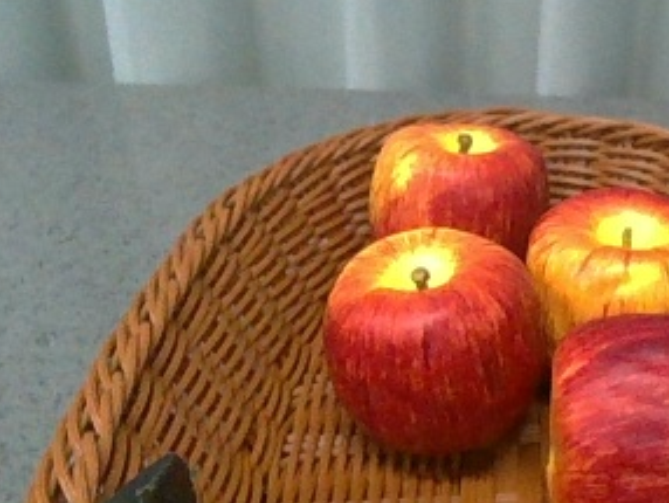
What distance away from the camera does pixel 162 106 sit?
0.651 m

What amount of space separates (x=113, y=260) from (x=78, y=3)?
31.7 cm

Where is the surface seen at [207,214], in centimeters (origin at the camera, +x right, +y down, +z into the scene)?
(-4.6, -1.4, 35.8)

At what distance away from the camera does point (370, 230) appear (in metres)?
0.404

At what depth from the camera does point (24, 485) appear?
33.2cm

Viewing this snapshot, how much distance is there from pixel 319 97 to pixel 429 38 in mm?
89

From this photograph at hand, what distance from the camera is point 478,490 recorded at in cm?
29.3

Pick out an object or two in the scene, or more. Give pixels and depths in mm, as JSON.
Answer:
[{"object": "apples", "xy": [438, 345], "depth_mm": 271}]

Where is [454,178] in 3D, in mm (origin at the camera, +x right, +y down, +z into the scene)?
(45, -27, 344)

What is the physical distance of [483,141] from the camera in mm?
362

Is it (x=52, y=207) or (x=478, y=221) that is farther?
(x=52, y=207)

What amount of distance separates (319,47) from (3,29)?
0.224 metres

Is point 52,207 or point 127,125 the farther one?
point 127,125

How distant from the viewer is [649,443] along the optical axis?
233mm

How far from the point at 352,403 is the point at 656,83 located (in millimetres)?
455

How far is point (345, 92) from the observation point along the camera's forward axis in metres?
0.661

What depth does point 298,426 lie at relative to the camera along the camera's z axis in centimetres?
32.8

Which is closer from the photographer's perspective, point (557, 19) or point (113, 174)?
point (113, 174)
